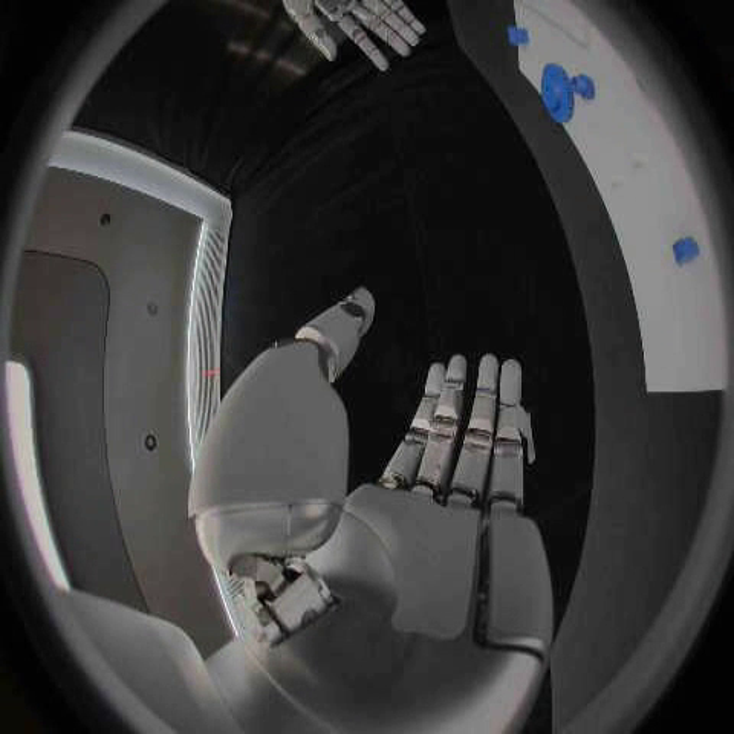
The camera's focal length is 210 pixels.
Question: Which of point (292, 237) and point (250, 254) is at the front, depth-wise?
Answer: point (292, 237)

Question: Compute the depth of point (265, 259) in camera coordinates. In millimetres, please. A rough figure will do.
Answer: 1015

Question: Need the closer of point (220, 219) and point (335, 262) to the camera.
Answer: point (335, 262)

Question: Tell me how far into the scene point (269, 179) sits, measured from the camera. In millimetres, please. A rough figure will do.
Answer: 1087

